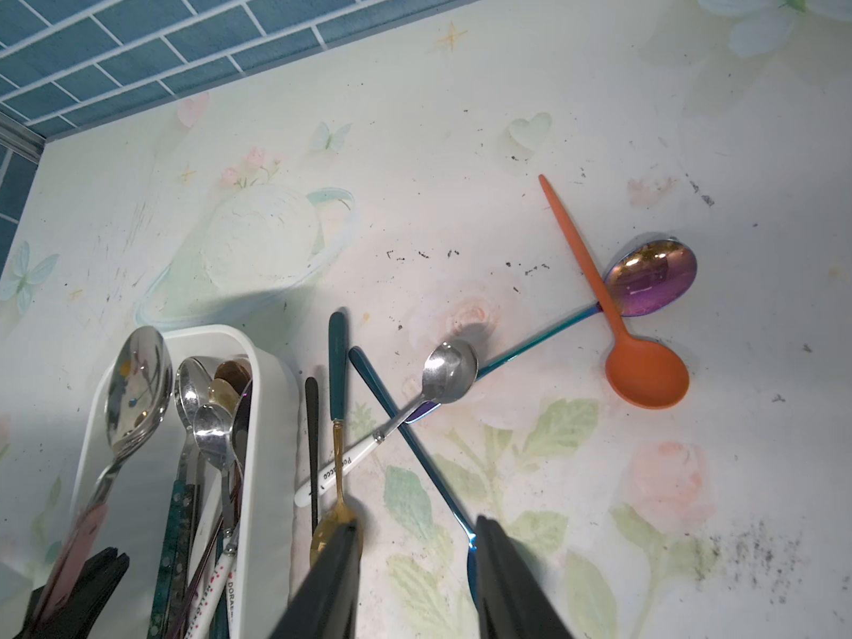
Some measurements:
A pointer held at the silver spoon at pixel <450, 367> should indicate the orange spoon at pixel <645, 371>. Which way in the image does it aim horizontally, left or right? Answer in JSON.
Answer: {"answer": "right"}
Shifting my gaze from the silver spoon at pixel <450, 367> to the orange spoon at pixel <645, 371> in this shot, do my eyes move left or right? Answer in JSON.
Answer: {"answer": "right"}
